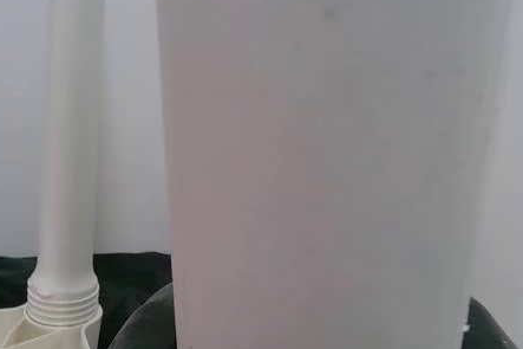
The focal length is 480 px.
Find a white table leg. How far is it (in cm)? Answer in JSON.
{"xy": [332, 238], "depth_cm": 5.2}
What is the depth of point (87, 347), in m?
0.406
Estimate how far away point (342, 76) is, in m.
0.054
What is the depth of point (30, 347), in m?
0.385
